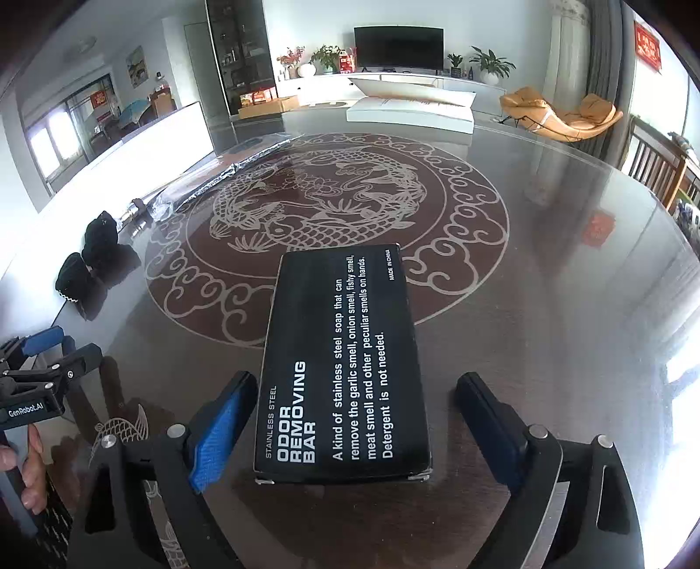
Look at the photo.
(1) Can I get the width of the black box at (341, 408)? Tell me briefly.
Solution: Close to 2.2 inches.
